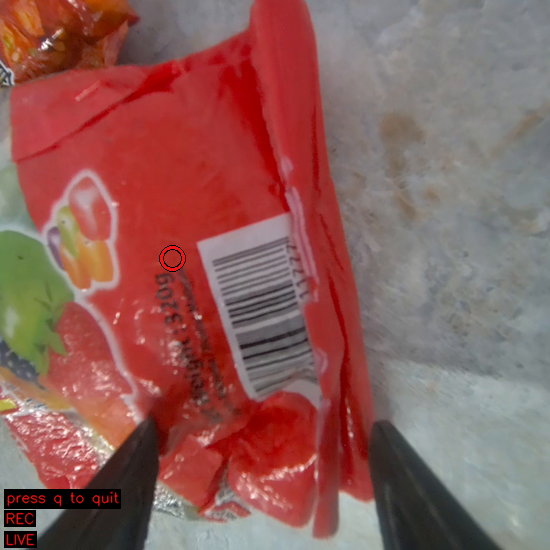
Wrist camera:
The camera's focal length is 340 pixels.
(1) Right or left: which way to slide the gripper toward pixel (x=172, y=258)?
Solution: Pretty sure it's left.
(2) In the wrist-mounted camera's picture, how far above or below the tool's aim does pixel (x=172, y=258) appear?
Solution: Nudge it 52 millimetres up.
